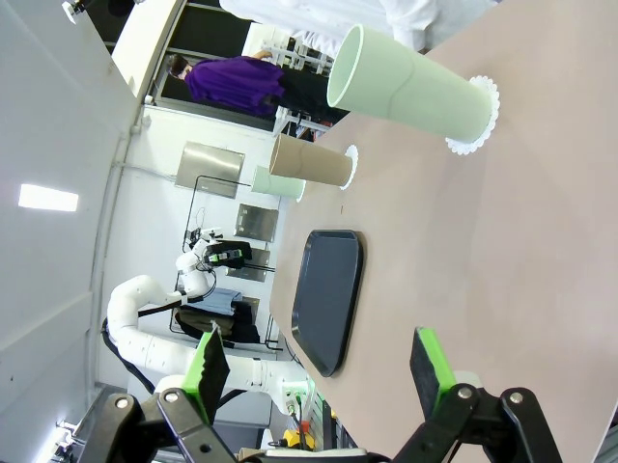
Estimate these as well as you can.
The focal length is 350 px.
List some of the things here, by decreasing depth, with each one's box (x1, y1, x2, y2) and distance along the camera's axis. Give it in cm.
white paper doily: [340, 145, 358, 190]; 71.1 cm
black tray: [292, 231, 363, 376]; 69.0 cm
brown cup: [269, 134, 352, 186]; 64.8 cm
white paper doily: [445, 75, 500, 155]; 32.8 cm
light green cup: [327, 25, 492, 142]; 27.4 cm

